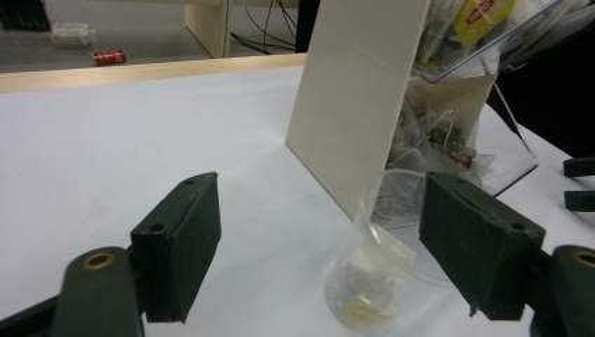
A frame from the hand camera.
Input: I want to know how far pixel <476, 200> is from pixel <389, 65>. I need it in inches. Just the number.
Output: 5.4
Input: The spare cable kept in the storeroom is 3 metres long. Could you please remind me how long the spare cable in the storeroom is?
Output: The spare cable in the storeroom is 3 metres long.
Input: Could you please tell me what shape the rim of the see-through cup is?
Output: The rim of the cup is round.
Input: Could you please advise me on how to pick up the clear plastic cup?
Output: Grip it gently by its sides.
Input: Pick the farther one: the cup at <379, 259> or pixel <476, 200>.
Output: cup at <379, 259>
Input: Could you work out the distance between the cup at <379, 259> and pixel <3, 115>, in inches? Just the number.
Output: 12.8
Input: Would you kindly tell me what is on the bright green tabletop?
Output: The tabletop is actually white.
